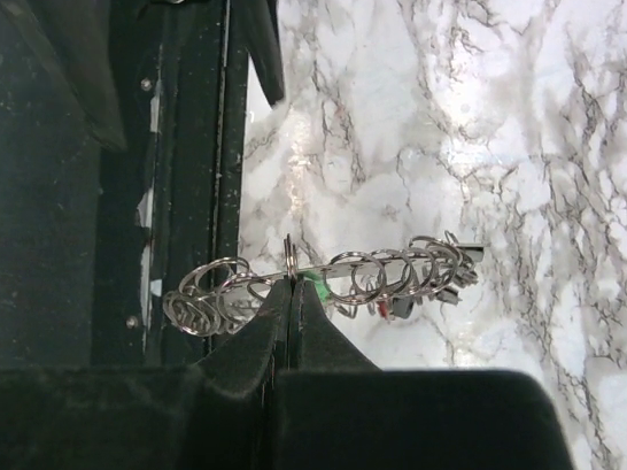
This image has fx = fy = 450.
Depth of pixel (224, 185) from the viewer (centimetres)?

43.8 cm

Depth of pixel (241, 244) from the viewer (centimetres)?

42.9 cm

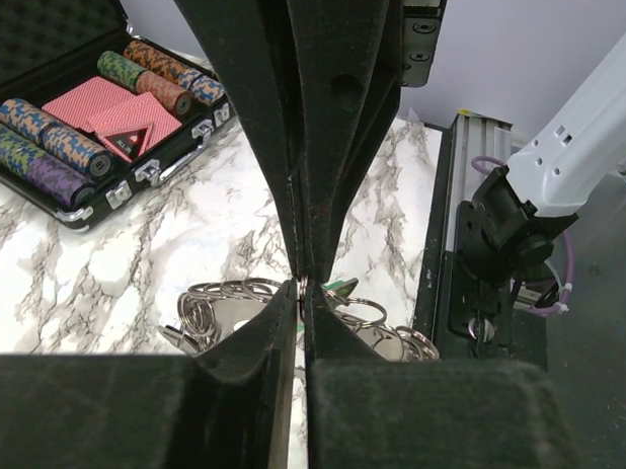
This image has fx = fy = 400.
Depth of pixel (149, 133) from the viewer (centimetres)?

50.8 cm

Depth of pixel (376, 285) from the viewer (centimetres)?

45.8 cm

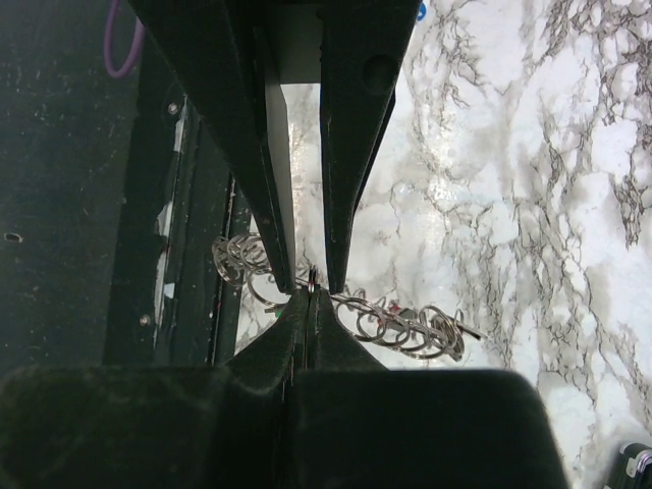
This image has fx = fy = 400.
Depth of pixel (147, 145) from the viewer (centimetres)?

45.6 cm

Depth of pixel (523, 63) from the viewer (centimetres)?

40.8 cm

